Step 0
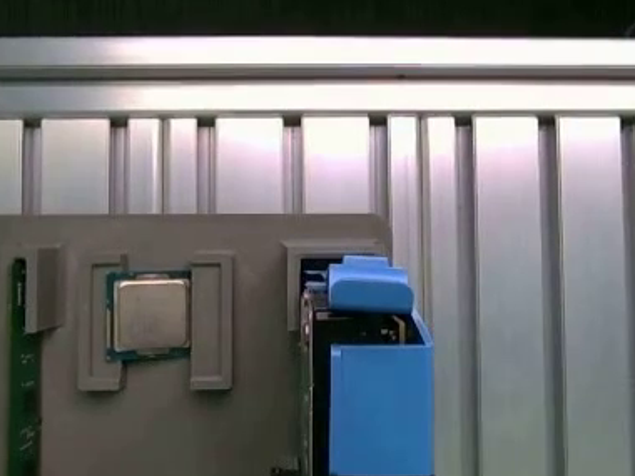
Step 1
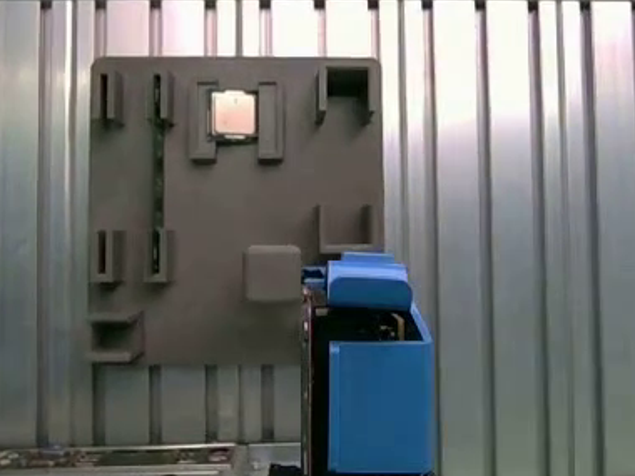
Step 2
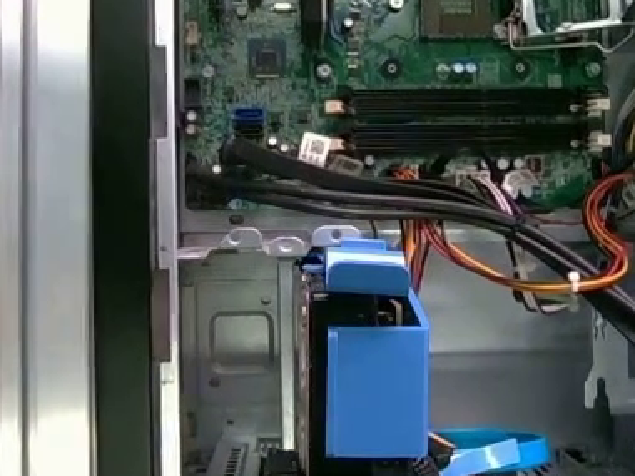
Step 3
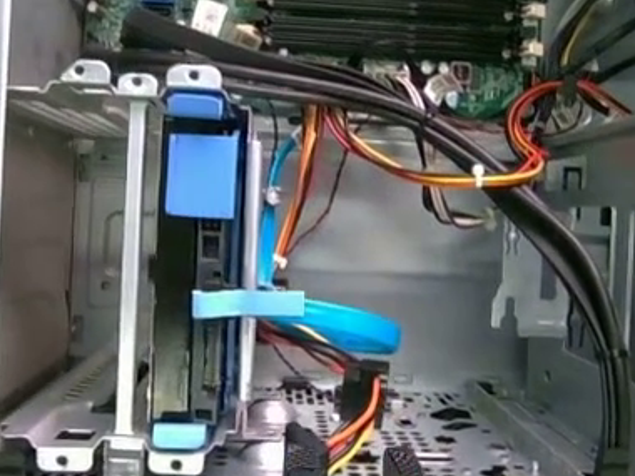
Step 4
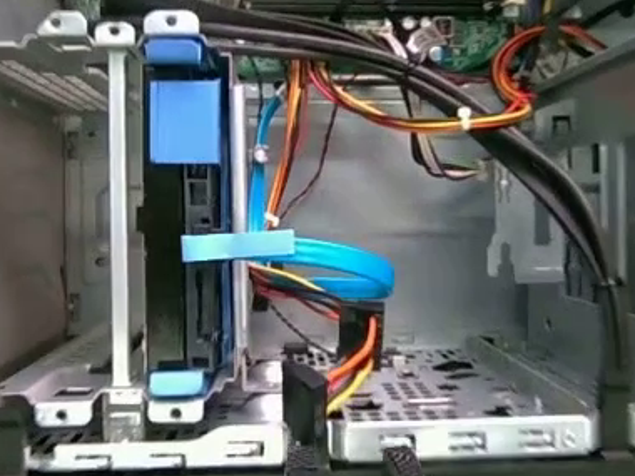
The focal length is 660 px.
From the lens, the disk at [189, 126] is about 8.2 inches away.
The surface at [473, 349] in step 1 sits 18.8 inches from the camera.
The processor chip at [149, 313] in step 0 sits 11.1 inches from the camera.
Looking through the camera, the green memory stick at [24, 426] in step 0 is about 10.9 inches away.
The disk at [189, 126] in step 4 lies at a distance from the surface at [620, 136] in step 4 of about 6.7 inches.
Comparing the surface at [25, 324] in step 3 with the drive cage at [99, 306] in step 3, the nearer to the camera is the surface at [25, 324] in step 3.
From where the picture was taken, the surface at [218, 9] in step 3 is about 10.9 inches away.
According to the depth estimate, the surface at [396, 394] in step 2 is 4.9 inches from the camera.
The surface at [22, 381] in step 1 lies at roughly 18.3 inches from the camera.
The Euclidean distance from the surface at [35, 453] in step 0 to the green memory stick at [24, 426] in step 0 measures 0.6 inches.
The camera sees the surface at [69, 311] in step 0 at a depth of 11.2 inches.
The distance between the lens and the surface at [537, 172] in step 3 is 11.1 inches.
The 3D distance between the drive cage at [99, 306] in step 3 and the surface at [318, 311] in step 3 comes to 7.8 inches.
